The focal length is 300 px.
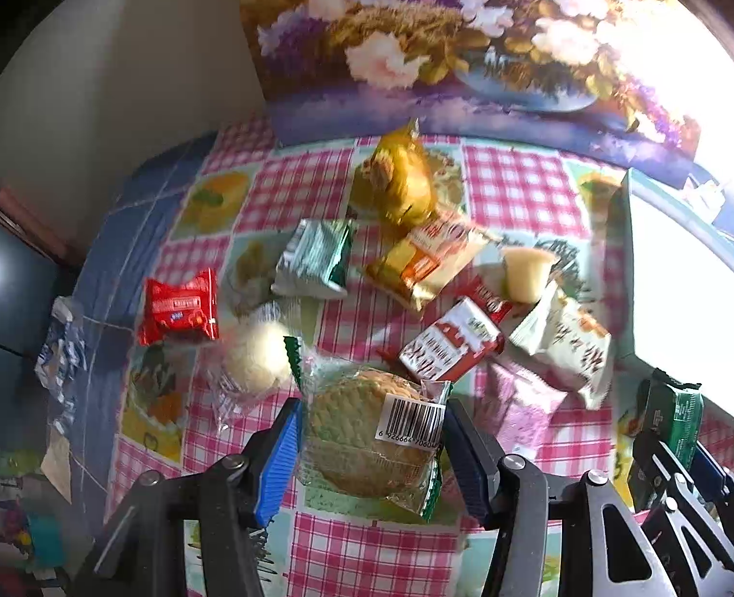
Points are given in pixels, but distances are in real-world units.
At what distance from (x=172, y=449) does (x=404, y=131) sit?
0.370m

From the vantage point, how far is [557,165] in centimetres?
26.7

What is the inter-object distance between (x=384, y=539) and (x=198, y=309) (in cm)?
24.8

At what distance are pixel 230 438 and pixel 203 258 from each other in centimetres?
19.8

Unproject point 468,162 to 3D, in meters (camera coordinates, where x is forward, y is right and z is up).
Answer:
(0.284, 0.107, 0.148)

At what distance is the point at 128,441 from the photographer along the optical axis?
22.6 centimetres

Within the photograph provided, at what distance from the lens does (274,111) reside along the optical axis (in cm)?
31.1

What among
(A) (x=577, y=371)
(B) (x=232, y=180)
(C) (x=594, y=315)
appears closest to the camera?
(A) (x=577, y=371)

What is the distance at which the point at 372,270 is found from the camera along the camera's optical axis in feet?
0.735

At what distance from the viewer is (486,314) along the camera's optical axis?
7.82 inches

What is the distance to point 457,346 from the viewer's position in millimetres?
188

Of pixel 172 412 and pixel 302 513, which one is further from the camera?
pixel 172 412

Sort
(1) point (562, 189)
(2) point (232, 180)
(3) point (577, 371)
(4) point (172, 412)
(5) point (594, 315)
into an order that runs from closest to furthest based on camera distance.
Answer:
(3) point (577, 371)
(5) point (594, 315)
(4) point (172, 412)
(1) point (562, 189)
(2) point (232, 180)

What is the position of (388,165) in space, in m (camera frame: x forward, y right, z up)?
(0.236, 0.018, 0.114)

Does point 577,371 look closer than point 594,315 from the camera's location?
Yes

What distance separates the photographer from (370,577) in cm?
14.7

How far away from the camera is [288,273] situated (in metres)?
0.236

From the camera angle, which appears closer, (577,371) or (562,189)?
(577,371)

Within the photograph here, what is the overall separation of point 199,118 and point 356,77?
1.097 ft

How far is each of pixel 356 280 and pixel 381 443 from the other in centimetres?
16.5

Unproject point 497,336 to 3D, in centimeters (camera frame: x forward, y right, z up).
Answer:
(18.6, 8.8, -2.4)

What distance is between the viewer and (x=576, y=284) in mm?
212

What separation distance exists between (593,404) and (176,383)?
36.4 centimetres
